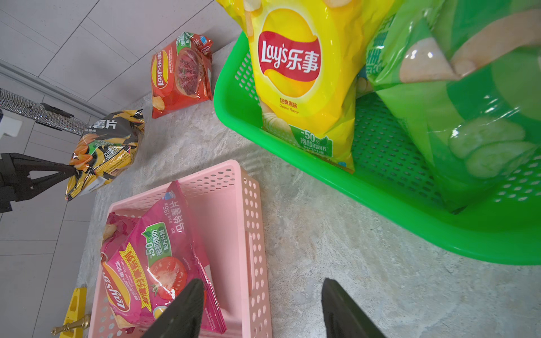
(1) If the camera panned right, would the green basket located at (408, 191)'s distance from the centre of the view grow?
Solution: No.
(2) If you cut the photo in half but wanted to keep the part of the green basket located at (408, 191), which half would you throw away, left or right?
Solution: Left.
